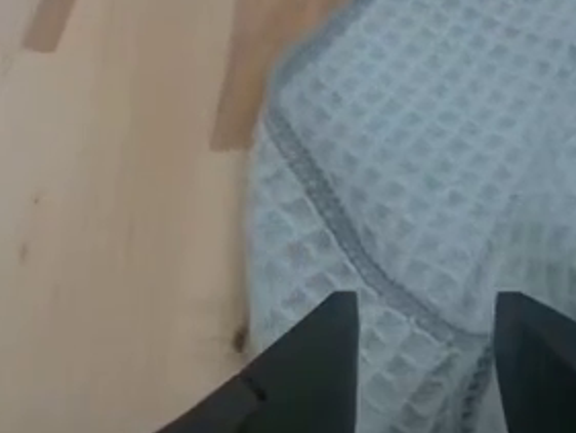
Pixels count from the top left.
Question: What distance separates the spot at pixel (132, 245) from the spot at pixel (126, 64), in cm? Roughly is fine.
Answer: 6 cm.

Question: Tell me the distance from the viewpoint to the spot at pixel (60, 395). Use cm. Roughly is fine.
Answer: 13 cm.

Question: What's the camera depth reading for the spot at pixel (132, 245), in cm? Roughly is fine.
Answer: 15 cm.

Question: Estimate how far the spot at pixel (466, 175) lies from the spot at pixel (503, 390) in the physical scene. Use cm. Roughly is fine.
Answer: 8 cm.

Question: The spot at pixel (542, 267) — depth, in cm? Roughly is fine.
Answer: 14 cm.

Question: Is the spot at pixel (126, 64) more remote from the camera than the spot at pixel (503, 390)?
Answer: Yes.

